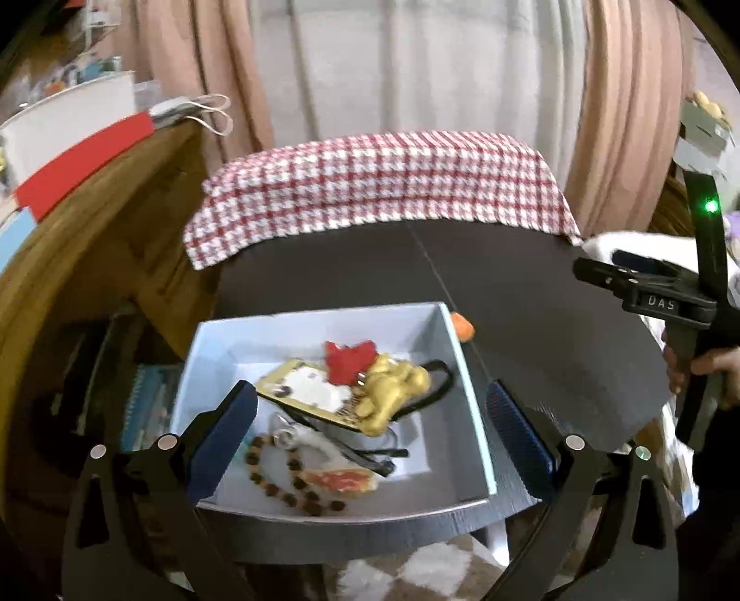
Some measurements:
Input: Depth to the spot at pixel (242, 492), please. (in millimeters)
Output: 200mm
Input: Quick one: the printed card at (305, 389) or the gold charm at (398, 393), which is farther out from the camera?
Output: the printed card
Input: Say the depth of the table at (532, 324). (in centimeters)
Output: 30.9cm
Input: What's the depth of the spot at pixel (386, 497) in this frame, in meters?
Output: 0.197m
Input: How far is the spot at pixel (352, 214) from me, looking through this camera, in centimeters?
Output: 45.4cm
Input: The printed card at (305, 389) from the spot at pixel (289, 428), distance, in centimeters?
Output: 3.9cm
